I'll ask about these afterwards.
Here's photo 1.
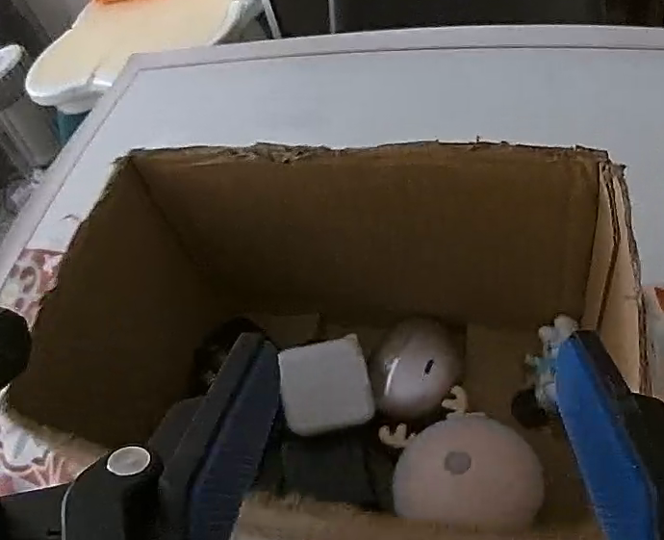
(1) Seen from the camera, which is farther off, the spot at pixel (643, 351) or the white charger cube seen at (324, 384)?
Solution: white charger cube seen at (324, 384)
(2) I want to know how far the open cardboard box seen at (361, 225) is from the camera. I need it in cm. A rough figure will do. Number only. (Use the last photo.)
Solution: 28
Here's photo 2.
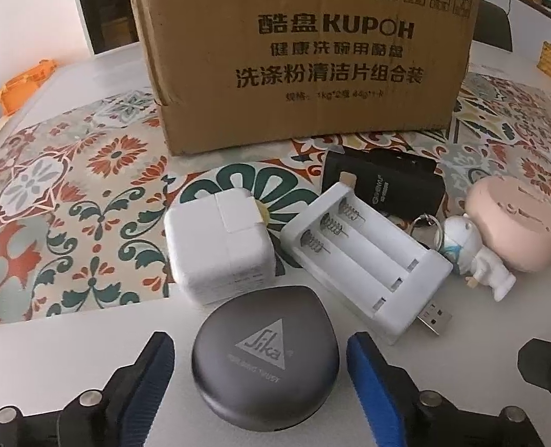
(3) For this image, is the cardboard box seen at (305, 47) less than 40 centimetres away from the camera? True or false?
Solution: true
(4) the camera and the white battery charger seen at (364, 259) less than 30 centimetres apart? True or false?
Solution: true
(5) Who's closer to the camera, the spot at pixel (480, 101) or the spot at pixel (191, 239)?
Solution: spot at pixel (191, 239)
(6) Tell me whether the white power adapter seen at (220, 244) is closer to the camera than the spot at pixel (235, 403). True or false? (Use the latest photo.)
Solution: false
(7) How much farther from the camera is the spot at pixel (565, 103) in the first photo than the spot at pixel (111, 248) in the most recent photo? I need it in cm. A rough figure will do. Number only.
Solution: 29
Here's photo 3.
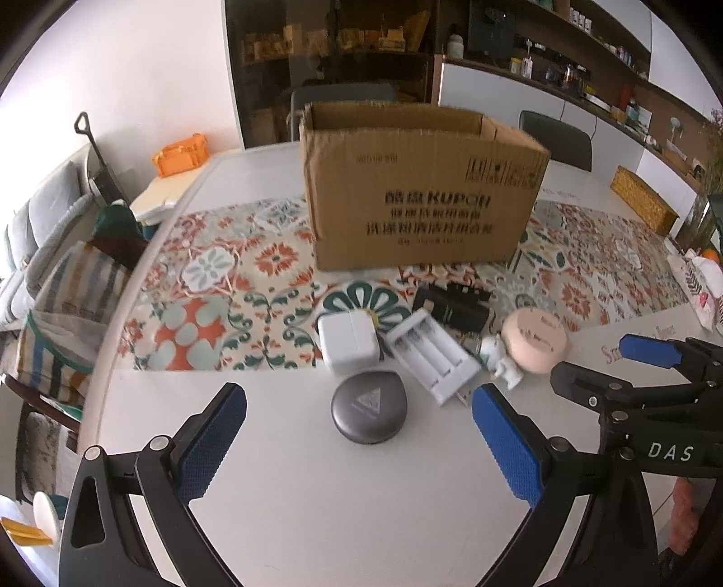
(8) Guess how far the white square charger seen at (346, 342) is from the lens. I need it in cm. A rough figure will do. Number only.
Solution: 21
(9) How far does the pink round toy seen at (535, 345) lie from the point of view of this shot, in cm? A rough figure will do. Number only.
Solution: 20
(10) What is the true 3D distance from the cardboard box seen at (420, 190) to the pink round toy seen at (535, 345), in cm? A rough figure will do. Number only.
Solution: 17
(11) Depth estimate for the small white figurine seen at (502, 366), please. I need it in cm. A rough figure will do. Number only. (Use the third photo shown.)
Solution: 21
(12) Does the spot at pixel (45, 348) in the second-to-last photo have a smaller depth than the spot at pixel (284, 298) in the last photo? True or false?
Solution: true
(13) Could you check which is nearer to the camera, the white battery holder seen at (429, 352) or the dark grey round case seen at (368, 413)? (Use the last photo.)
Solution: dark grey round case
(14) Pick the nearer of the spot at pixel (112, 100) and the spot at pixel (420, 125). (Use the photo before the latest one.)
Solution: spot at pixel (420, 125)
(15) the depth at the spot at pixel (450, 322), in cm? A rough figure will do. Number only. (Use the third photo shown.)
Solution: 25
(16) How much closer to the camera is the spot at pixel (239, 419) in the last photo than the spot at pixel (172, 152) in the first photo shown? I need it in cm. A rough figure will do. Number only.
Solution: 18
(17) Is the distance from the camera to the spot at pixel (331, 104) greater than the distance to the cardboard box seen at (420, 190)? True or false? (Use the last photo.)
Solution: true
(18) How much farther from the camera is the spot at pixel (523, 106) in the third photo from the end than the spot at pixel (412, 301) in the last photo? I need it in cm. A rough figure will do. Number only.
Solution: 19
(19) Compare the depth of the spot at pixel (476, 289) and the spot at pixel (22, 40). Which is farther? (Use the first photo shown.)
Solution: spot at pixel (22, 40)
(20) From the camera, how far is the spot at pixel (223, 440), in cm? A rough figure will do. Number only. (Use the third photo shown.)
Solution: 8
